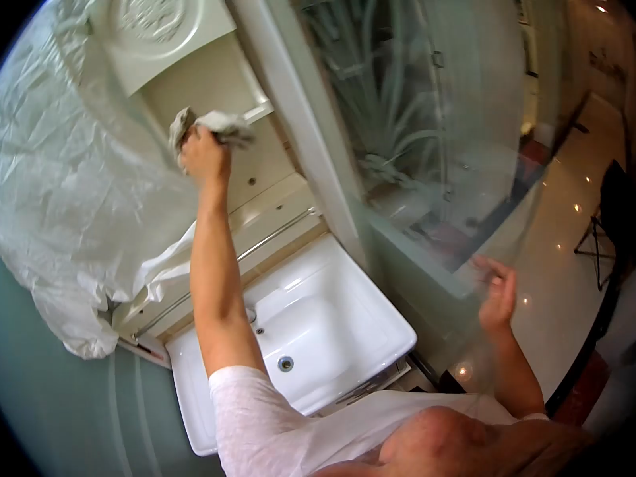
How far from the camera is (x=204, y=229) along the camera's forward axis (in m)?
0.340

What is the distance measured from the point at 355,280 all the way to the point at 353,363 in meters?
0.259

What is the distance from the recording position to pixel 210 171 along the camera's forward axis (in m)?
0.355

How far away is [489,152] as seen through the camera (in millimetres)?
1204

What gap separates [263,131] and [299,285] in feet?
1.730

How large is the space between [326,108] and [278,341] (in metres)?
0.786

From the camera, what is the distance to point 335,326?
0.778m

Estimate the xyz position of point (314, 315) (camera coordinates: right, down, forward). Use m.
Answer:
(-0.012, 0.271, 0.824)

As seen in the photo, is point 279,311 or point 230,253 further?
point 279,311

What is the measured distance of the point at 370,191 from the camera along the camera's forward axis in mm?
815

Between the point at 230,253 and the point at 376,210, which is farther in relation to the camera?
the point at 376,210

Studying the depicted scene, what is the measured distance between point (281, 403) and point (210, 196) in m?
0.308

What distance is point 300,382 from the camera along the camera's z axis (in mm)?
748

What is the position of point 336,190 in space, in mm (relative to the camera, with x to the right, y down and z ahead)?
(53, -139, 697)

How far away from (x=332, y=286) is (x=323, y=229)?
20.0cm

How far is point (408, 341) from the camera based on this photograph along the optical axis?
22.42 inches

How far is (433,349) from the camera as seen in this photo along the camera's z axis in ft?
3.391

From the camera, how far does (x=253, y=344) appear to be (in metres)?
0.300

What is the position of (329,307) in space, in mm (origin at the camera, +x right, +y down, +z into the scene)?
(39, 232, 793)

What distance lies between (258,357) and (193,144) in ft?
1.144
